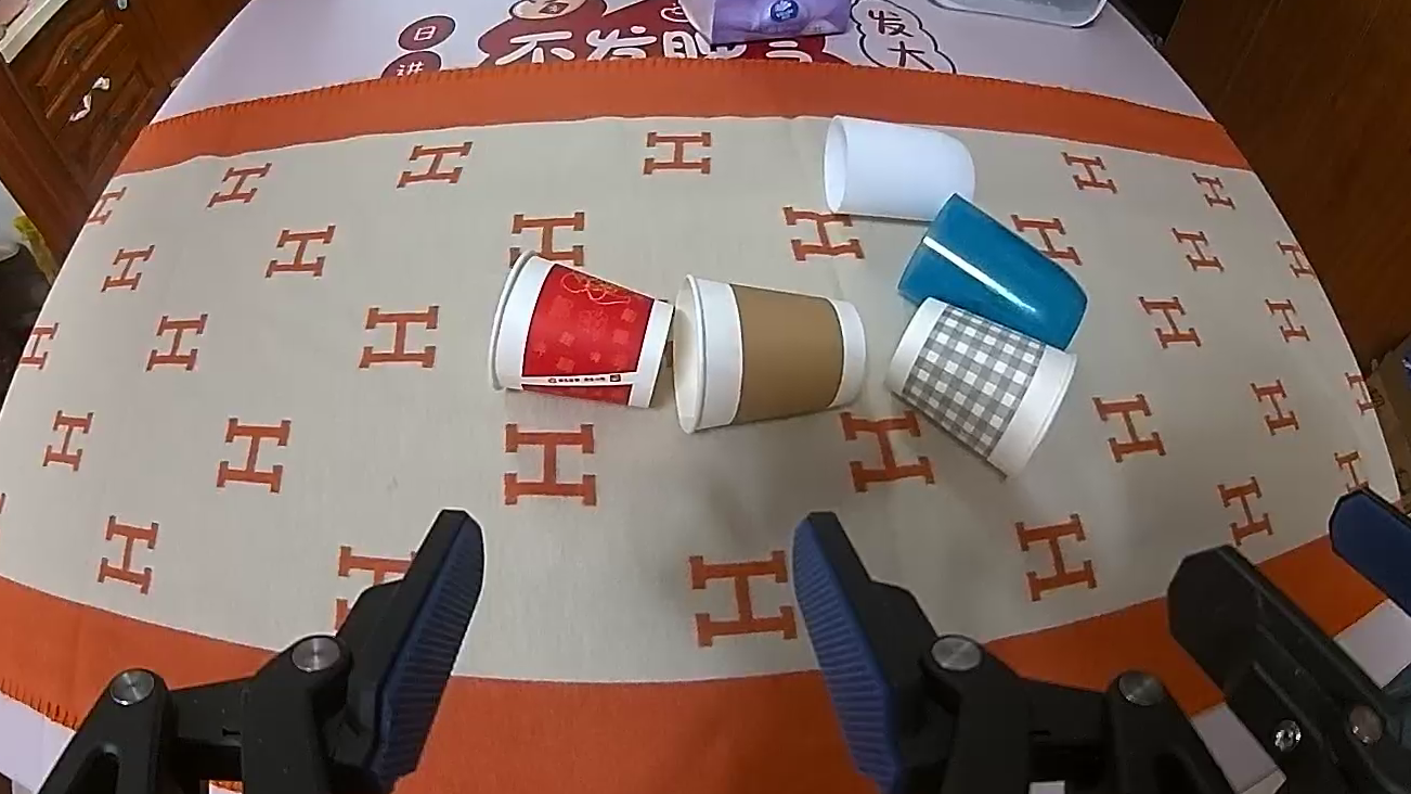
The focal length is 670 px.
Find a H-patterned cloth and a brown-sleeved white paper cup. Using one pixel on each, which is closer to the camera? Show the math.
H-patterned cloth: pixel (251, 399), depth ≈ 35.8 cm
Brown-sleeved white paper cup: pixel (756, 355), depth ≈ 30.2 cm
Depths: 30.2 < 35.8
Closer to the camera: brown-sleeved white paper cup
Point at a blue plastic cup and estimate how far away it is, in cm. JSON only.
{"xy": [968, 261], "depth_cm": 33.8}
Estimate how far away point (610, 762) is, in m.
0.257
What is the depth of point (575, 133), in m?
0.477
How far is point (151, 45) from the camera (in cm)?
124.3
